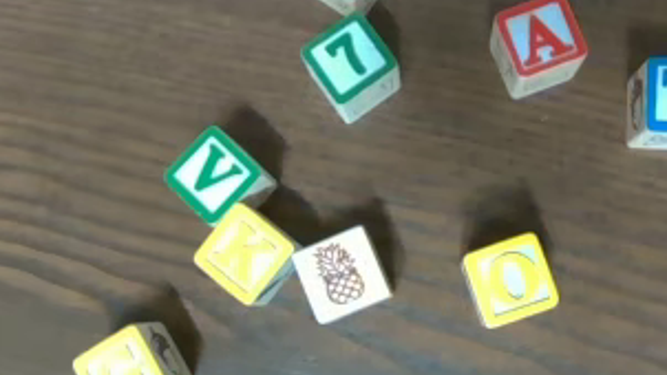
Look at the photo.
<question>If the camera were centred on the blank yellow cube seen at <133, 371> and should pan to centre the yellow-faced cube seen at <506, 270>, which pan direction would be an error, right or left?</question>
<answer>Left</answer>
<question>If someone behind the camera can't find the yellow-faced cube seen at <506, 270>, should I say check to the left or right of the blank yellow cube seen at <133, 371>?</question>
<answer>Right</answer>
